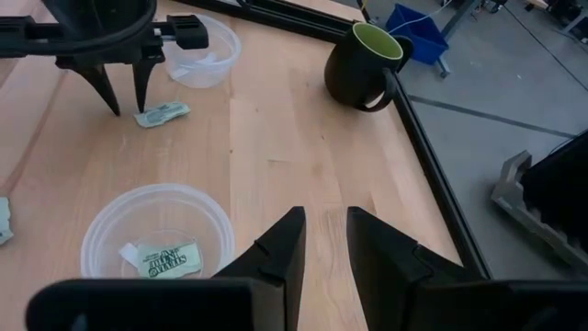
- If the arm drove the camera straight at either of the pale green packet near (163,261) or the cup at the same speed, which would leave more time to stop before impact?
= the cup
- Which sits closer to the frame's right border: the cup or the pale green packet near (163,261)?
= the cup
- To push the cup away from the pale green packet near (163,261), which side of the cup does my hand go on, right or left, from the camera's view?
= left
- If this photo were converted to a disparity image with closer points shown lighter, which would be darker, the cup or the pale green packet near (163,261)?
= the cup
- If you index the photo as a matrix with rows counted from the top, does the pale green packet near (163,261) sit in a later row than the cup?
= yes
